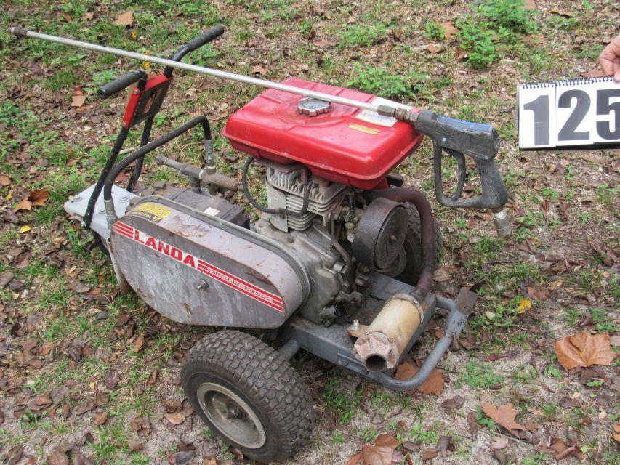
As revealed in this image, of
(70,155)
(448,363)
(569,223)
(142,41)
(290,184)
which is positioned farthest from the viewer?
(142,41)

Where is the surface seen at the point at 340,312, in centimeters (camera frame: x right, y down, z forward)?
(16, 41, 294)

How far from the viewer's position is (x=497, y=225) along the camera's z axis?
8.18 ft

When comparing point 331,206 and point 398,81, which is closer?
point 331,206

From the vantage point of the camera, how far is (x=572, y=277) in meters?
3.56

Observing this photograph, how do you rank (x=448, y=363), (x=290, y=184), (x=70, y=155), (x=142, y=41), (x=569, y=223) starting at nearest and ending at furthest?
(x=290, y=184) < (x=448, y=363) < (x=569, y=223) < (x=70, y=155) < (x=142, y=41)

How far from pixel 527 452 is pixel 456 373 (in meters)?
0.54

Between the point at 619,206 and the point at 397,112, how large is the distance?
235 centimetres

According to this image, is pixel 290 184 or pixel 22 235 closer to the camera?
pixel 290 184

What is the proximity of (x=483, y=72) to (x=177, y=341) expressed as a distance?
12.4ft

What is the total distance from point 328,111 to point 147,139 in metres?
1.31

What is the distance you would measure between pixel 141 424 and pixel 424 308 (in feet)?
5.38

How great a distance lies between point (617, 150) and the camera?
176 inches

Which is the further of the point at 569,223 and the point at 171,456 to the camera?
the point at 569,223

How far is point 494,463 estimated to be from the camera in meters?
2.76

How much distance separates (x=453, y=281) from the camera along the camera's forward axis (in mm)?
3672

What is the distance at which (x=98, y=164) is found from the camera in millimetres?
4852

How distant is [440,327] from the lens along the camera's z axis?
11.2 feet

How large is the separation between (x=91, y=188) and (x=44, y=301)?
2.66 feet

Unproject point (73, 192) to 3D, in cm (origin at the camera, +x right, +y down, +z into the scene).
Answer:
(-192, -33, 459)

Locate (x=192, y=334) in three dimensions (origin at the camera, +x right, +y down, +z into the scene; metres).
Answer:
(-0.73, 0.64, 3.54)

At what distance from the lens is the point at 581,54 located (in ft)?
17.6

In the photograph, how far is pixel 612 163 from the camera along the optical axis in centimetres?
435
